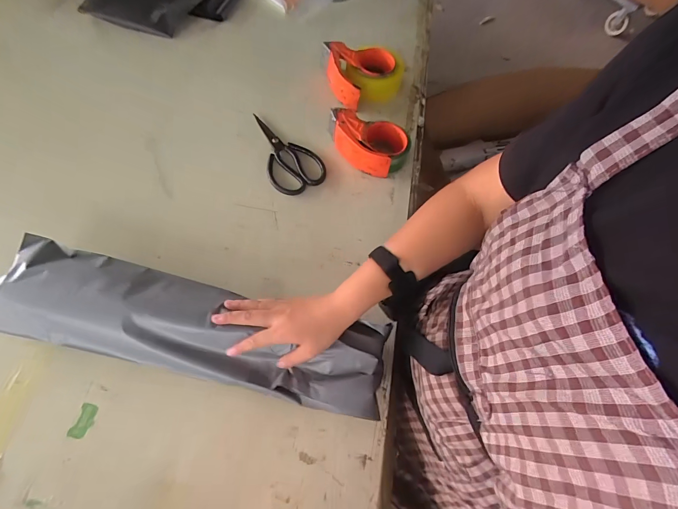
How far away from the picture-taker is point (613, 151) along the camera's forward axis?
21.4cm

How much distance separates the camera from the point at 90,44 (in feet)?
2.723

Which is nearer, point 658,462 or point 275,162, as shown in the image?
point 658,462

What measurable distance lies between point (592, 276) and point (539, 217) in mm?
70

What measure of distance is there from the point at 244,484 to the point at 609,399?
412 mm

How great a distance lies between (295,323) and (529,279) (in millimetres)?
272

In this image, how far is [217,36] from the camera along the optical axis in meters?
0.913

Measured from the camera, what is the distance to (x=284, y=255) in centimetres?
57.2

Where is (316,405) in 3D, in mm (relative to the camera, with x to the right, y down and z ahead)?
(-29, 194, 441)

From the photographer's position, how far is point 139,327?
449 mm

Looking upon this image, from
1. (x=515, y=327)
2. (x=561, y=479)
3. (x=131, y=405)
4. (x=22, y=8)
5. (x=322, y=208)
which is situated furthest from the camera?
(x=22, y=8)

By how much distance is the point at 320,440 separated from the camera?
17.72 inches

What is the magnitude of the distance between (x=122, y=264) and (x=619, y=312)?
55.4 centimetres

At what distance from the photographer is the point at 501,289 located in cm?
27.1

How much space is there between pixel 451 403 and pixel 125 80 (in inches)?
41.59

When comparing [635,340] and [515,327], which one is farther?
[515,327]

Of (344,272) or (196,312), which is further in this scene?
(344,272)

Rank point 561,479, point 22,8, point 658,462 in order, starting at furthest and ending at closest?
point 22,8, point 561,479, point 658,462

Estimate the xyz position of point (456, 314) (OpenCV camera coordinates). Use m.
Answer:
(0.117, 0.059, 0.340)

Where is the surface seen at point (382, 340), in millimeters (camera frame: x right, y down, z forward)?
(59, 117, 466)

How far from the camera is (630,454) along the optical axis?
17.9 centimetres

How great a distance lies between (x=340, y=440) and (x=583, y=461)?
31.6 cm

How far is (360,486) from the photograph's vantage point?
43.2 cm
